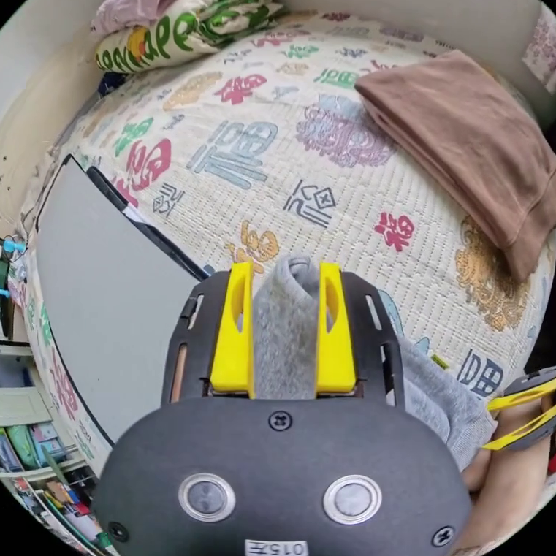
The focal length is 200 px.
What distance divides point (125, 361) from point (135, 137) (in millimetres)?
533

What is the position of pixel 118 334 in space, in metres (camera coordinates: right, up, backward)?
(-0.252, -0.094, -0.263)

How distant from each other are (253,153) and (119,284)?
0.979 ft

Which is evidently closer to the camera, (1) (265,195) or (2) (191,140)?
(1) (265,195)

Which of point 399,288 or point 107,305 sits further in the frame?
point 107,305

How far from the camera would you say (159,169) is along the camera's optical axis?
0.325 meters

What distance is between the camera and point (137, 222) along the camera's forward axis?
0.297 meters

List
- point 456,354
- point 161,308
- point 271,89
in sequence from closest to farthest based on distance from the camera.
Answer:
point 456,354, point 161,308, point 271,89

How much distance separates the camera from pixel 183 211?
0.941 feet

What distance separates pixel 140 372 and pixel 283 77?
0.619 m

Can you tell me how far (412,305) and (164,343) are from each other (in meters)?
0.304

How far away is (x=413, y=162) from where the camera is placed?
223 mm

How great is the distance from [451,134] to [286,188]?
0.827ft

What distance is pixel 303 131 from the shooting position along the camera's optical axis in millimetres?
270

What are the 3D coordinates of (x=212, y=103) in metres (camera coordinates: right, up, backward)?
(-0.153, 0.385, -0.341)

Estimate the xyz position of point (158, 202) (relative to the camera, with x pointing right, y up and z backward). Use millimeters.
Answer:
(-208, 125, -305)

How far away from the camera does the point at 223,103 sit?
0.332m

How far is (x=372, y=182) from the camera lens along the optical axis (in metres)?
0.233

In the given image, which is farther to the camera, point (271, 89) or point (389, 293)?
point (271, 89)

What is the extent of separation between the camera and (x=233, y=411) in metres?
0.052

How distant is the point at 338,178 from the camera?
24.4 centimetres

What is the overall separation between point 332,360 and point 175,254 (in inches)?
10.41

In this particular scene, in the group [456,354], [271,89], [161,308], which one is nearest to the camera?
[456,354]
